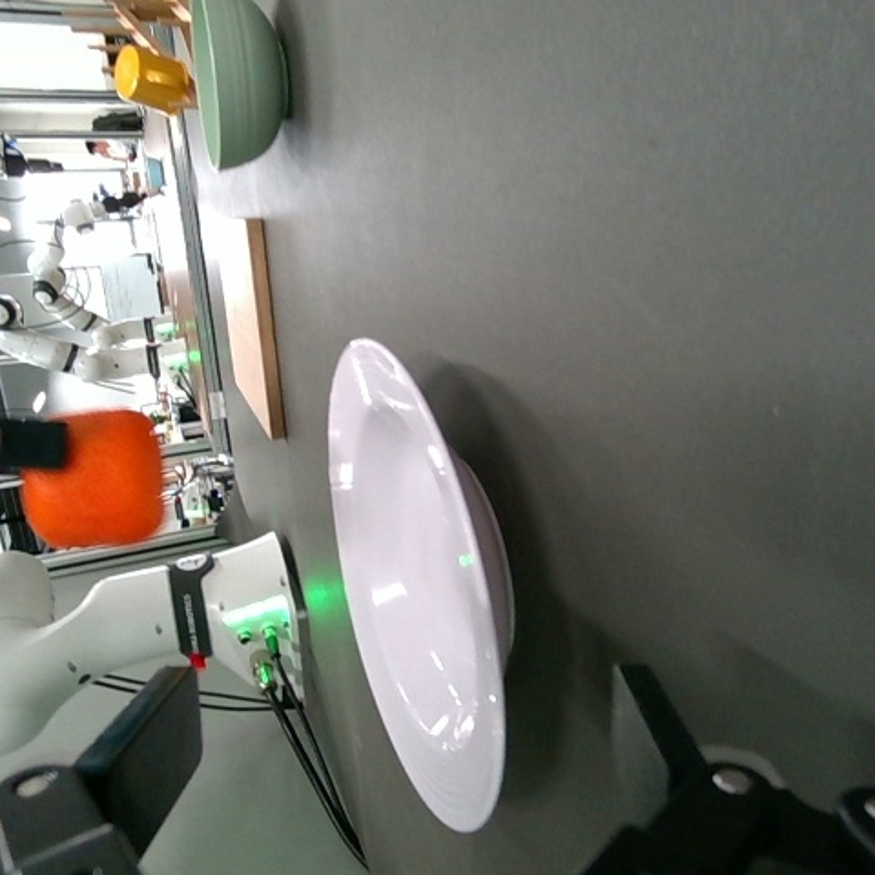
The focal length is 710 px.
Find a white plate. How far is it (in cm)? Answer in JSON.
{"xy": [423, 560], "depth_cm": 35.9}
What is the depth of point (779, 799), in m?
0.102
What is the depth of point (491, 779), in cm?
24.0
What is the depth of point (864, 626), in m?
0.139
